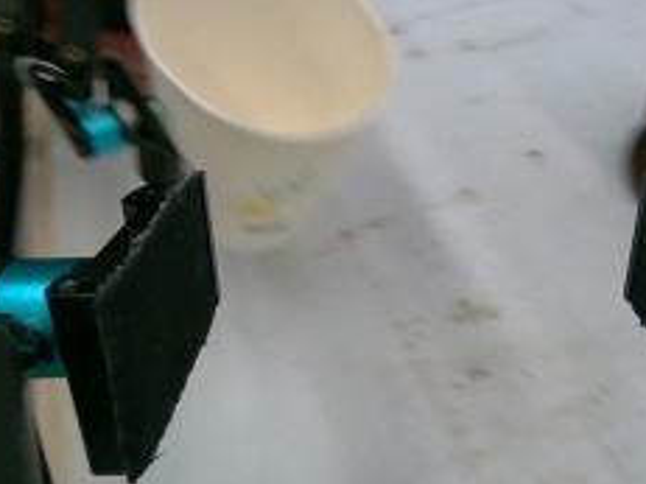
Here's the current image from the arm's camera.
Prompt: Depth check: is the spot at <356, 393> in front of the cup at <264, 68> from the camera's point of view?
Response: no

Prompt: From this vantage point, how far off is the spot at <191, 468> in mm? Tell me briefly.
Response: It's about 233 millimetres away.

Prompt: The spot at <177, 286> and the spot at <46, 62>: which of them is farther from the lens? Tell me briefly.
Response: The spot at <46, 62> lies farther out.

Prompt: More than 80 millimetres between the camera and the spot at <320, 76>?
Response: yes

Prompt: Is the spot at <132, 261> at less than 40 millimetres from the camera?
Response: no

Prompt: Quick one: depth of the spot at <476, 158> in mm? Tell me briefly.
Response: Somewhere near 334 millimetres.

